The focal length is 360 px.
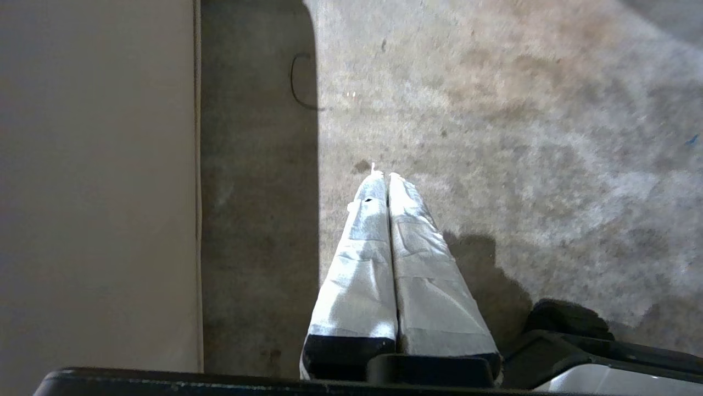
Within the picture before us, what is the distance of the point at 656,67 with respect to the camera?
56.6 cm

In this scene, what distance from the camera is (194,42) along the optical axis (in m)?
0.38

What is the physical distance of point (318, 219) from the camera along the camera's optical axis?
0.57 metres

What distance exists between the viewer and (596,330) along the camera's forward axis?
475mm

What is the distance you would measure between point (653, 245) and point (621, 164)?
144mm

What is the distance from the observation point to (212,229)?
1.840 feet

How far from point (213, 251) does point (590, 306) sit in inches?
24.32

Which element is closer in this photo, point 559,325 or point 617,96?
point 559,325

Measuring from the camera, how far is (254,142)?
55.9cm

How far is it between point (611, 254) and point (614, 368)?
31.2 centimetres

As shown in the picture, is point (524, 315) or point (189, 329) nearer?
point (189, 329)

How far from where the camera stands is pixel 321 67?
55.7cm

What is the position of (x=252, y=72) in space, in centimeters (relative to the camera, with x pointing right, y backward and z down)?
(-15.7, -55.5, -20.6)

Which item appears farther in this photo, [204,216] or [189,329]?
[204,216]

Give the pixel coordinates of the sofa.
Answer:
(94, 181)

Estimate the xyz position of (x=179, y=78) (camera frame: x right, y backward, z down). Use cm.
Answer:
(-16.9, -34.4, -12.2)

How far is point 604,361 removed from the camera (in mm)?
333

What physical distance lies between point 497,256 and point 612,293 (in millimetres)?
202
